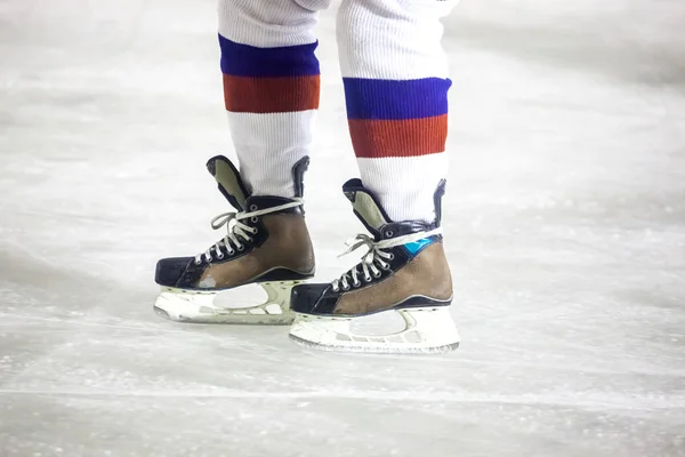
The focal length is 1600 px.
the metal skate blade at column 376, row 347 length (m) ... 0.3
